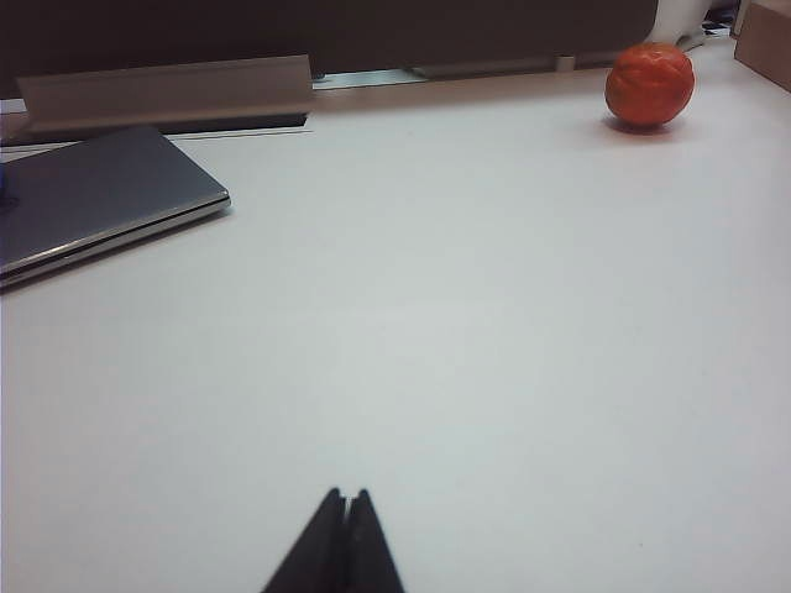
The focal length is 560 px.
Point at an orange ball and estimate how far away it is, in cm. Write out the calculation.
Location: (651, 79)
Edge pixels: (649, 43), (649, 126)
Span in the image = 126 - 43 = 83 px
Physical span: about 7.3 cm
Distance from the camera = focal length * physical span / span in the image = 560 * 7.3 / 83 = 49.3 cm
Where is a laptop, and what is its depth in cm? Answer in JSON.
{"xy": [87, 198], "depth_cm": 46.7}
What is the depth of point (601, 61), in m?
0.72
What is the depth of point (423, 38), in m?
0.69
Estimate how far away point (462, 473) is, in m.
0.25
